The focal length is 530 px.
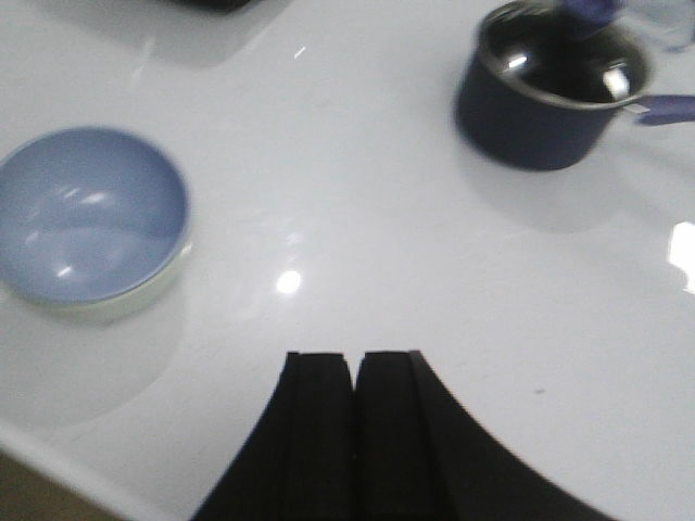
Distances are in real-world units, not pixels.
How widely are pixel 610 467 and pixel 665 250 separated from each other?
0.23 meters

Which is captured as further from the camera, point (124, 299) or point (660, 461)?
point (660, 461)

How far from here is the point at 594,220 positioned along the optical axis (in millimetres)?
528

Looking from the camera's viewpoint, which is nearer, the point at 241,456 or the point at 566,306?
the point at 241,456

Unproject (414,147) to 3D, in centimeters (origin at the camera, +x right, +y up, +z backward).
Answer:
(7.4, 10.6, -56.0)

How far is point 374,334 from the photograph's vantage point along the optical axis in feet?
1.39

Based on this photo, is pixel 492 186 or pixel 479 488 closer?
pixel 479 488

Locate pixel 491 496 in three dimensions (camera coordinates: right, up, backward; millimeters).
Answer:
(20, -33, -71)

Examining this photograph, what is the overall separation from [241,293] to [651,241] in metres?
0.39

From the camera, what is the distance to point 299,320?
0.42 meters

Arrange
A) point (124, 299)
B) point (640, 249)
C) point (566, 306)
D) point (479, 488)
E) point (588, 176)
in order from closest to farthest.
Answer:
point (479, 488) → point (124, 299) → point (566, 306) → point (640, 249) → point (588, 176)

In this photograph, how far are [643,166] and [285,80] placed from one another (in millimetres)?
402

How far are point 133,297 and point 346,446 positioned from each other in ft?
1.03

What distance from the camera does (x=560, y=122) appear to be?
1.629 feet

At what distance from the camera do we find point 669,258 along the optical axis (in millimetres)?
511

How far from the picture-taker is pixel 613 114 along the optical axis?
1.654ft

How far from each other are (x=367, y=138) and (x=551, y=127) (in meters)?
0.18

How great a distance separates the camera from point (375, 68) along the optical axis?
0.63 m

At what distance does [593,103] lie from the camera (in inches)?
19.01

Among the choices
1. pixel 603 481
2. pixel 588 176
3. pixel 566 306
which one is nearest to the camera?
pixel 603 481

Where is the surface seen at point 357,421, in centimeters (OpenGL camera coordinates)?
(0.2, -3.1, -9.6)

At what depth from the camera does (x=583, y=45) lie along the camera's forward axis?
527 mm

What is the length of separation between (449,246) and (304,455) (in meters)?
0.42
